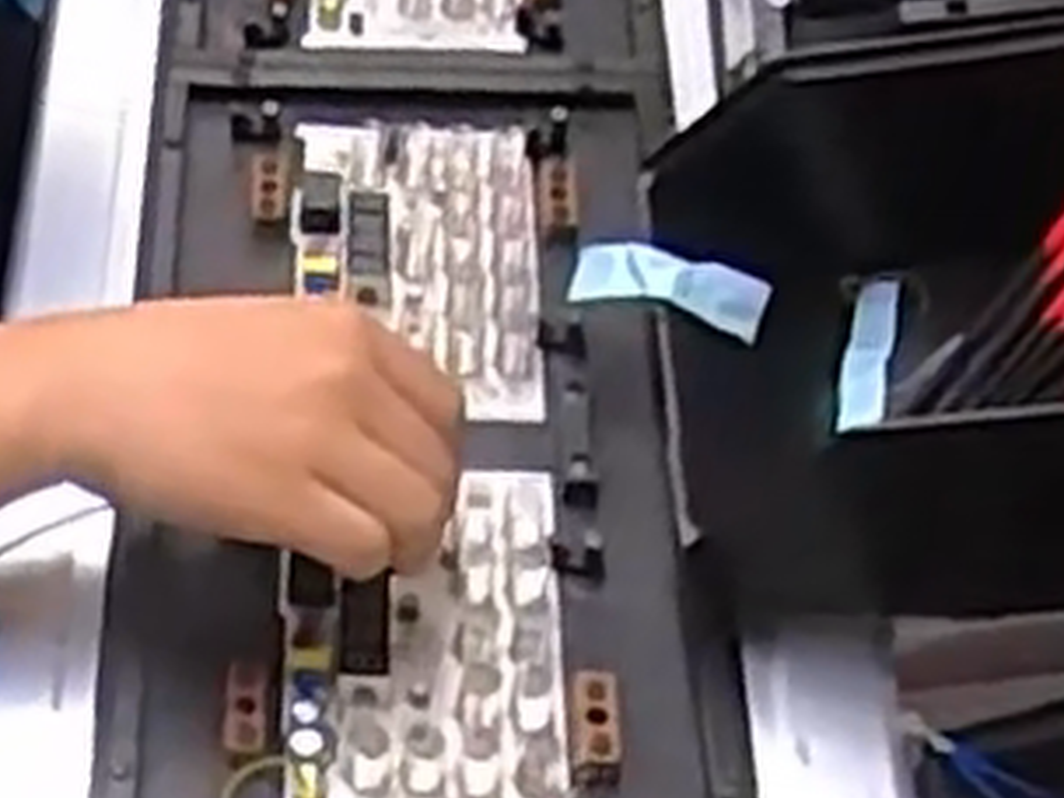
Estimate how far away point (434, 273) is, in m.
0.739
